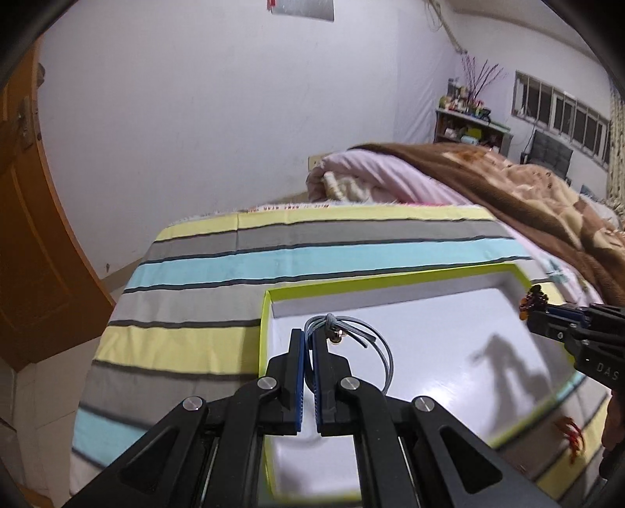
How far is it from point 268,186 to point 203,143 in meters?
0.440

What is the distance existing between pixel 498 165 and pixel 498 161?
78mm

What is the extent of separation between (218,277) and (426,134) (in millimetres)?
2333

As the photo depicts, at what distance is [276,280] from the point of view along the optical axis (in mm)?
243

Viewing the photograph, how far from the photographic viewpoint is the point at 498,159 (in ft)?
3.003

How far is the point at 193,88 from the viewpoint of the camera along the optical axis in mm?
715

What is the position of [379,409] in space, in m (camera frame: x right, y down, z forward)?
(0.021, 0.042, 0.064)

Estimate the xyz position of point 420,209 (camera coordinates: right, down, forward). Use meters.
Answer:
(0.178, -0.103, 0.352)

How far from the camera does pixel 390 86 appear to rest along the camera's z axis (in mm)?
1260

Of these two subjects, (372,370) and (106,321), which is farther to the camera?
(106,321)

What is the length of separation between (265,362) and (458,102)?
8.849 feet

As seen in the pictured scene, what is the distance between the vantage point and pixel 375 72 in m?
1.130

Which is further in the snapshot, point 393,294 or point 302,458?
point 393,294

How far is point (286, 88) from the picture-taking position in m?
0.947

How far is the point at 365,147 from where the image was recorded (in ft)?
2.034

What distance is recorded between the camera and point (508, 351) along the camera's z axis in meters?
0.161

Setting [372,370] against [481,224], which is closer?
[372,370]
